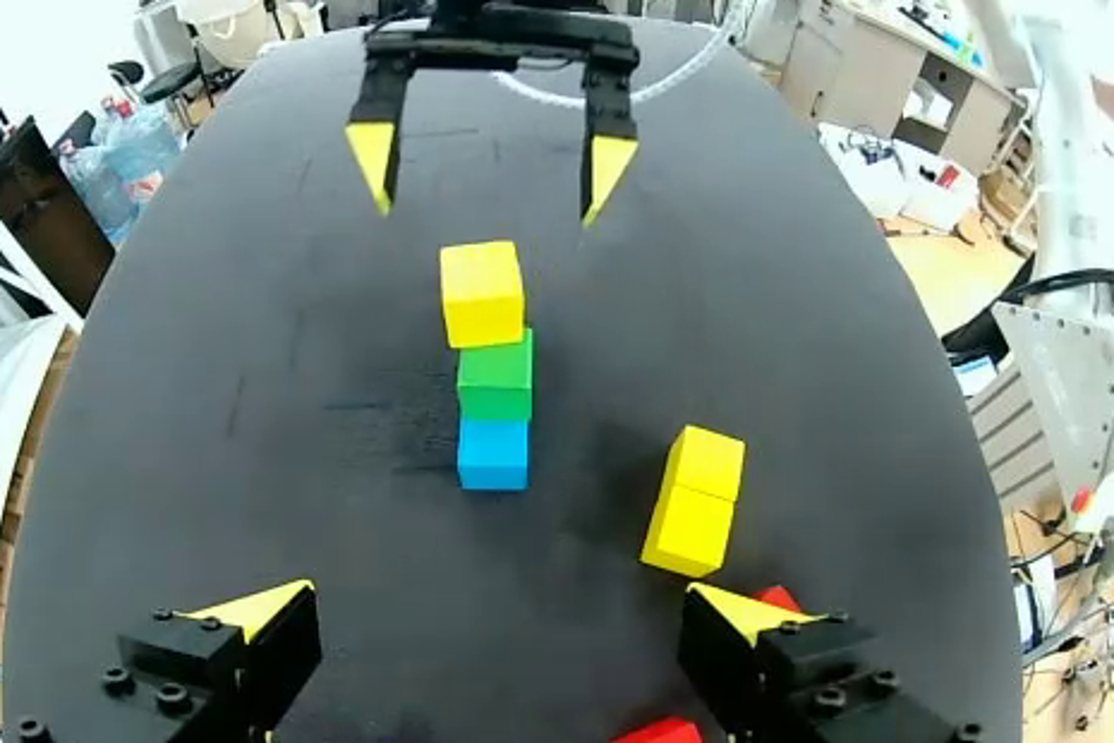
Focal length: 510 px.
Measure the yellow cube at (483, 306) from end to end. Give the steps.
True span ≈ 4.0 cm
Opposite edges: (477, 246), (487, 343)
Apparent span = √((487 − 477)² + (343 − 246)²) = 98 px
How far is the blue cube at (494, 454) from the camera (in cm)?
21.9
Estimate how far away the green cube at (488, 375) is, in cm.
20.4
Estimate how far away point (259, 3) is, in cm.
126.3
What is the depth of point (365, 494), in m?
0.24
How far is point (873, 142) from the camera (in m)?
1.39
